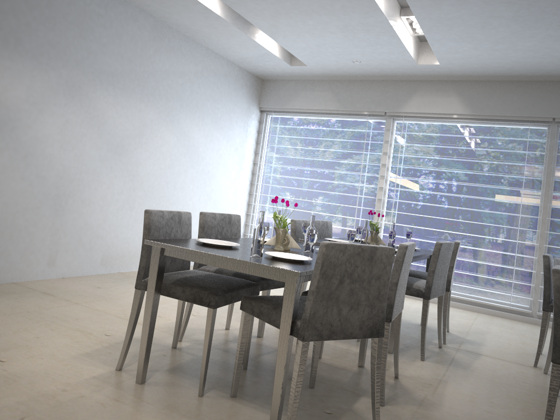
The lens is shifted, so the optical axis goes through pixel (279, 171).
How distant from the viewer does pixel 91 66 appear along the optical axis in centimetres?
413

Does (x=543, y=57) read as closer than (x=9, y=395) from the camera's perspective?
No

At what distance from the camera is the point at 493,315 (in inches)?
198

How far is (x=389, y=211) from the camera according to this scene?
5709 millimetres

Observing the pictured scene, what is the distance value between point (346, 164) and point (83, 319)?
153 inches

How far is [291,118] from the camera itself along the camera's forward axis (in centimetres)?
657

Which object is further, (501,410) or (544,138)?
(544,138)

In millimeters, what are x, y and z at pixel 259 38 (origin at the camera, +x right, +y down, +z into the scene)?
(-217, -1416, 5112)

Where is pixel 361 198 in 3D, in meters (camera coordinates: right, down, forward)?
(1.01, 0.33, 6.00)

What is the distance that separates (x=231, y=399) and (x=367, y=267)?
852mm

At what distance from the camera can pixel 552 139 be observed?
505cm

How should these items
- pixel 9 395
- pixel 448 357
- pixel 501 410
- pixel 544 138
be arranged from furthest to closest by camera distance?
1. pixel 544 138
2. pixel 448 357
3. pixel 501 410
4. pixel 9 395

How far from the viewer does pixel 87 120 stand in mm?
4147

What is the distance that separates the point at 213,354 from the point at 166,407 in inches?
28.0

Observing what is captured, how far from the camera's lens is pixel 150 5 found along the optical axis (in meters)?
4.43

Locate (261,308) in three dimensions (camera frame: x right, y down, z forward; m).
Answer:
(-0.08, 0.58, 2.04)

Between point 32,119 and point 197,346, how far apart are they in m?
2.20

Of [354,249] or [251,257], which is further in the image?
[251,257]

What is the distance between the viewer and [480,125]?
17.9ft

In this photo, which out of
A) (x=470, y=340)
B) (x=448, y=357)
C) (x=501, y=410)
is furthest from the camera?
(x=470, y=340)

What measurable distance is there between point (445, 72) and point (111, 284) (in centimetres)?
397

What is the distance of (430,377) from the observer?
2.78 m

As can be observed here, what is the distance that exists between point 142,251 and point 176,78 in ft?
10.2
